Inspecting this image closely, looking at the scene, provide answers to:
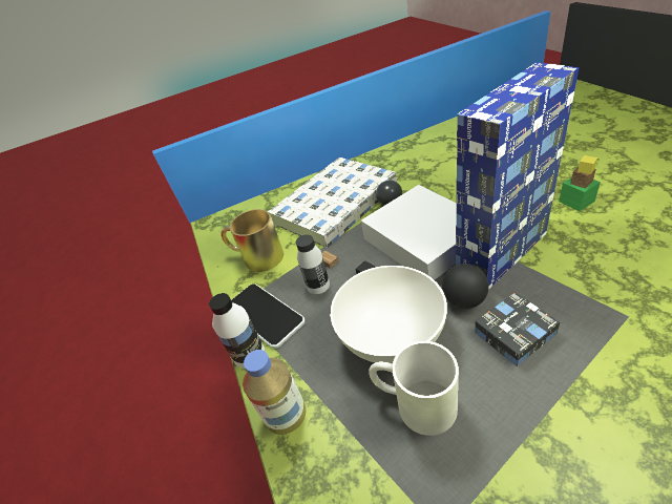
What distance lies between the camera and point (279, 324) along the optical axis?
27.31 inches

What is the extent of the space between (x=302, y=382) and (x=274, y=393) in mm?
118

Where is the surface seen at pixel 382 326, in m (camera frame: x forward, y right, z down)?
(0.659, 0.074, 0.118)

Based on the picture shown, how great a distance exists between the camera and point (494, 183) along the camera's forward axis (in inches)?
21.14

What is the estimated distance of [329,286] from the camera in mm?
750

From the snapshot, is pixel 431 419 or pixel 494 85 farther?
pixel 494 85

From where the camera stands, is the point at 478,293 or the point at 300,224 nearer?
the point at 478,293

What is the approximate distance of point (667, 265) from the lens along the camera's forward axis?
2.133ft

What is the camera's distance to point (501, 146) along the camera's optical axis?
0.506 m

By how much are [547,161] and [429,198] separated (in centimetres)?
23.4

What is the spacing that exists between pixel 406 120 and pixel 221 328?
0.856 metres

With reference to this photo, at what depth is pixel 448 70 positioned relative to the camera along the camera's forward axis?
115.6 cm

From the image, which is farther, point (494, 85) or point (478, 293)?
point (494, 85)

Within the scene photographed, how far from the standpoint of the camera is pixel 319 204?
89.0 cm

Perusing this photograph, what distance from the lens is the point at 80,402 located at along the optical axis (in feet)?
5.652

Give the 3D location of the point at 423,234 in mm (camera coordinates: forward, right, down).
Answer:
(733, 155, -31)

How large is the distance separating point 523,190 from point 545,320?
189 mm
